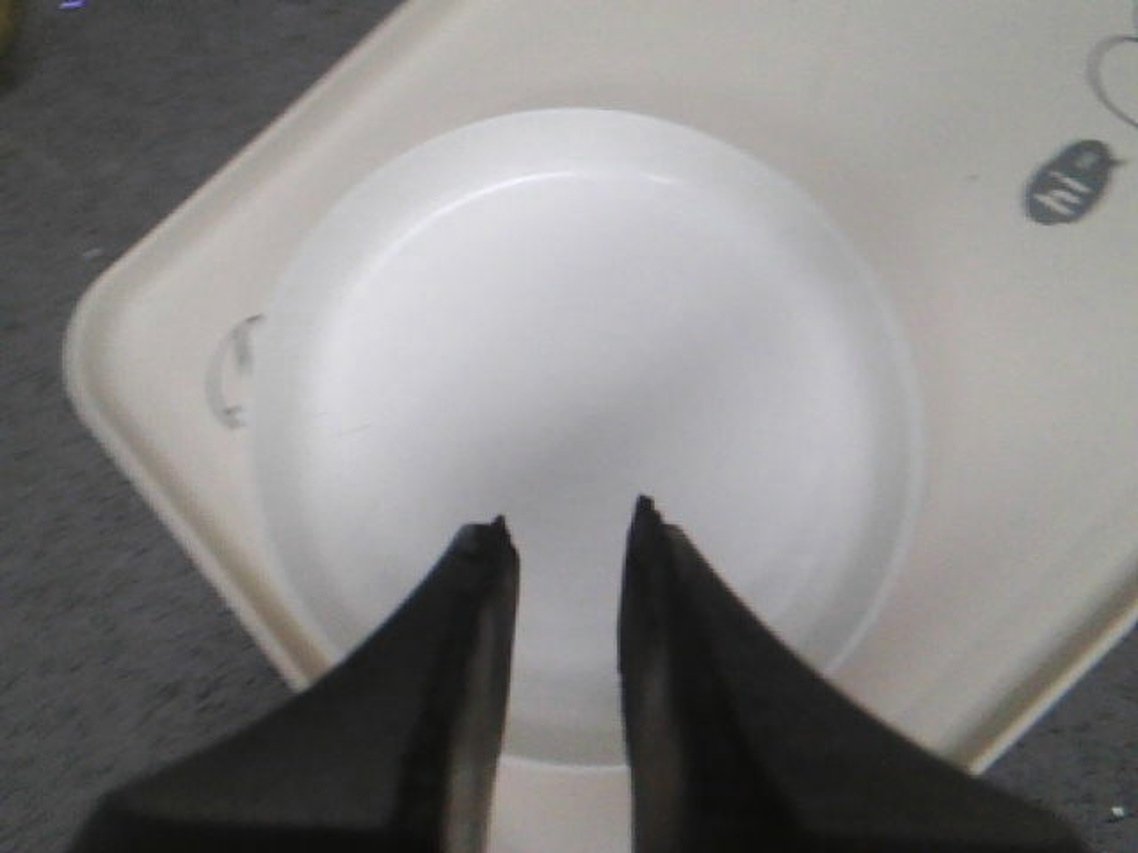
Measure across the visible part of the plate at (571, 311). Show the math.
Physical size ≈ 17.7 cm
Edge pixels: (277, 564), (878, 291)
Apparent size = sqrt((878 - 277)^2 + (564 - 291)^2) = 660 px
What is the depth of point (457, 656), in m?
0.085
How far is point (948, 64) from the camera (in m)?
0.265
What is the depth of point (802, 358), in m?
0.246
